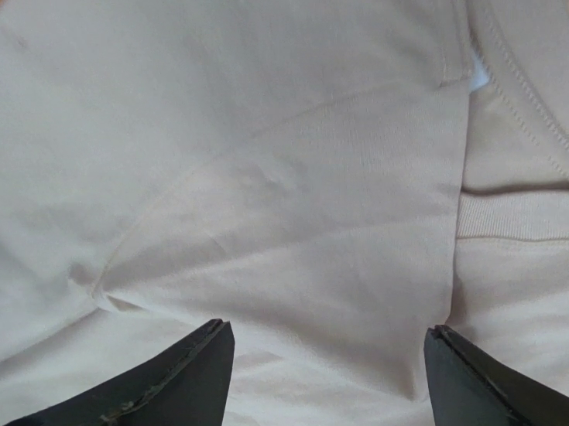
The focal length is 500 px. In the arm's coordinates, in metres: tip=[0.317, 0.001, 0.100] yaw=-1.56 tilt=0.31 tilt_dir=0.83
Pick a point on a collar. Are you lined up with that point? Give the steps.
Collar: at (560, 125)
Spot straight below the gripper: (372, 191)
Offset right in the image ≈ 0.067 m
Offset up in the image ≈ 0.034 m
Image right, in the arm's axes = (cos(yaw), sin(yaw)) = (cos(-1.56), sin(-1.56)) = (0.011, -1.000)
Image up, in the arm's axes = (-sin(yaw), cos(yaw)) = (1.000, 0.011)
Move = offset right × image right + offset up × image up = 0.067 × (0.011, -1.000) + 0.034 × (1.000, 0.011) = (0.035, -0.067) m
Target = tip + move = (0.317, 0.001) + (0.035, -0.067) = (0.352, -0.066) m
Length of the move = √(0.035² + (-0.067)²) = 0.076 m
Lined up (within 0.02 m)? 0.076 ≥ 0.02, so no
